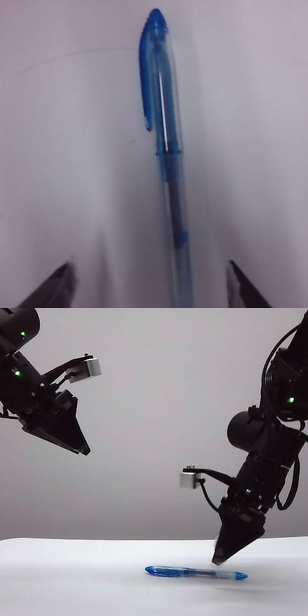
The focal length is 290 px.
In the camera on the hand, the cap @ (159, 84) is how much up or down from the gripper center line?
Up by 3.7cm
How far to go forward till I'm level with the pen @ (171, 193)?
4.9cm
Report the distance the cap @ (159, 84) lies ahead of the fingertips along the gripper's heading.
7.3cm
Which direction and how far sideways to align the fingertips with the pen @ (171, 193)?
Right by 0.8cm
